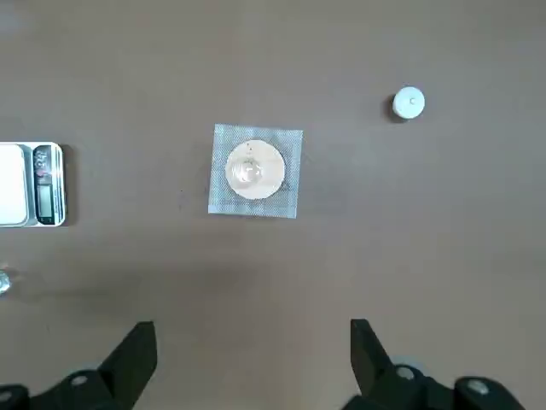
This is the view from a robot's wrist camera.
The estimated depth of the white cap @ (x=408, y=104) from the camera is 55 centimetres.
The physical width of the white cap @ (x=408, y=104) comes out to 5 centimetres.
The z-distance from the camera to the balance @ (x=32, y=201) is 57 centimetres.
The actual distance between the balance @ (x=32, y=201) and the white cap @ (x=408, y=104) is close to 66 centimetres.
